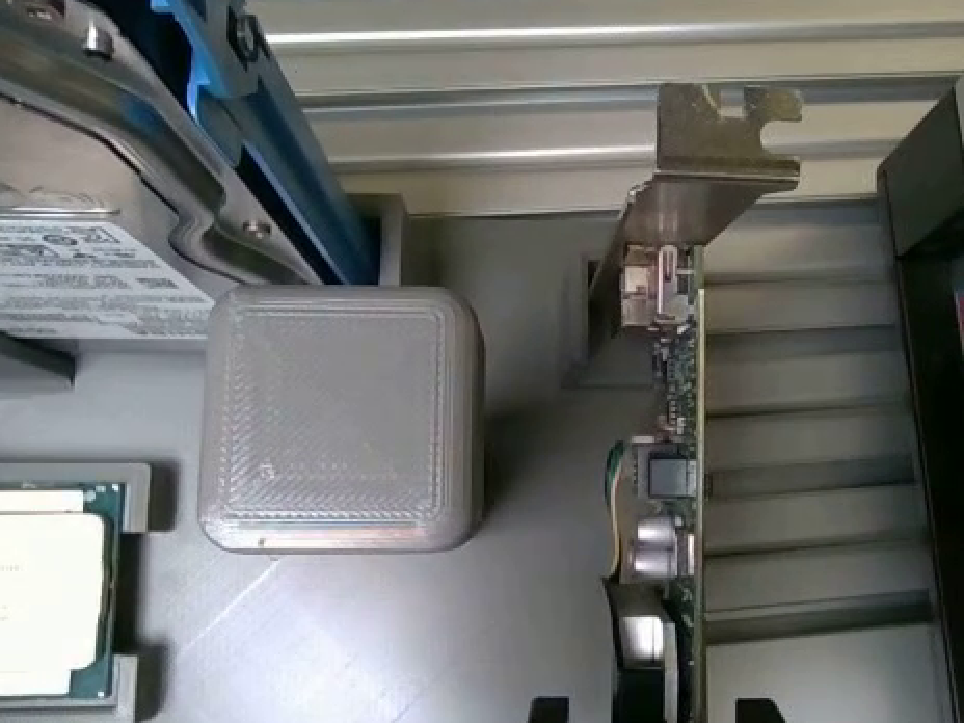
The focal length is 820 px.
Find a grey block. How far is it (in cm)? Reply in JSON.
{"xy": [343, 414], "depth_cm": 8.4}
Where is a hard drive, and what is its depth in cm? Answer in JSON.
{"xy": [34, 156], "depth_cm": 10.6}
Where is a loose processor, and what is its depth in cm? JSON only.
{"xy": [13, 593], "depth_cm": 19.8}
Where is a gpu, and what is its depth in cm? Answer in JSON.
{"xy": [672, 510], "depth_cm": 15.3}
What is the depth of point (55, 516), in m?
0.202
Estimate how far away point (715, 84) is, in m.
0.252
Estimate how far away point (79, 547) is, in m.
0.202
